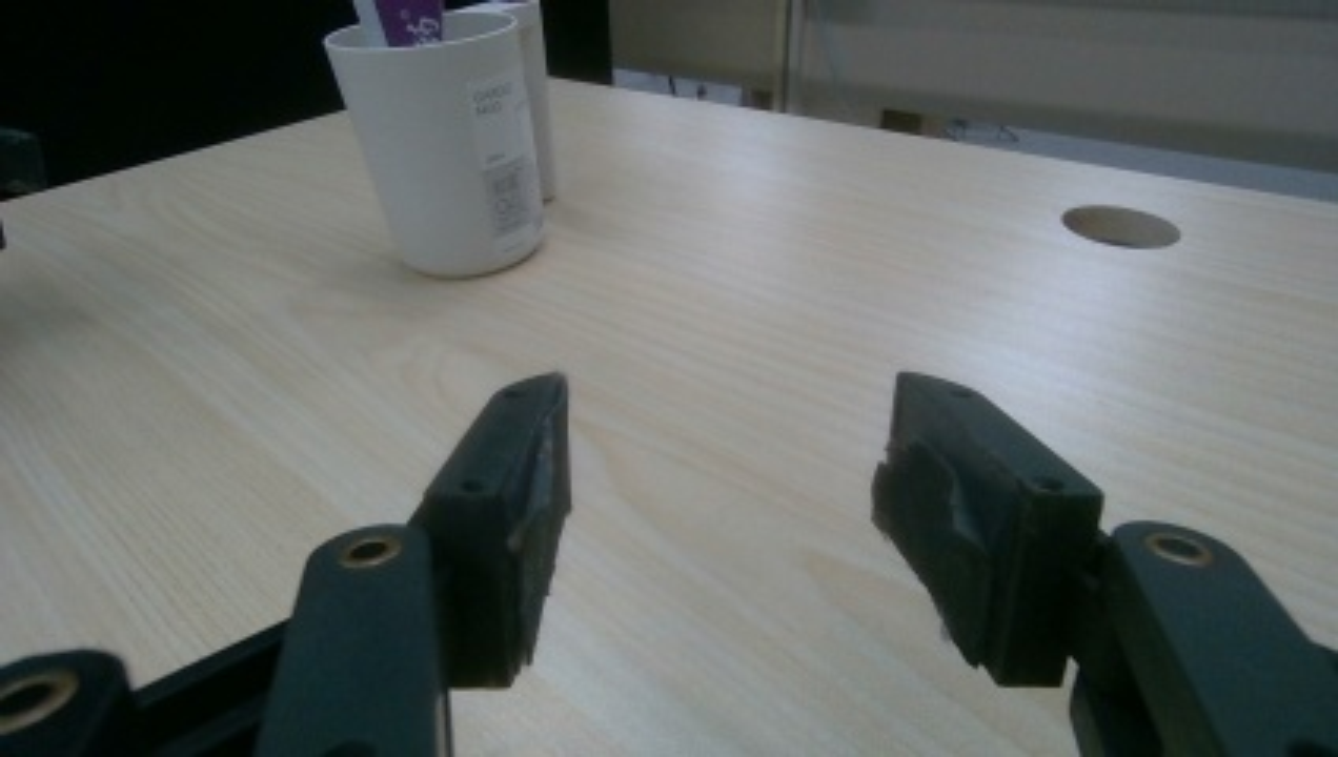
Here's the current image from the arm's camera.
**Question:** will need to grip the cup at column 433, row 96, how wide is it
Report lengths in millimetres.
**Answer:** About 67 mm

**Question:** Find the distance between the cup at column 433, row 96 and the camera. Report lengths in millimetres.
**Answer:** About 256 mm

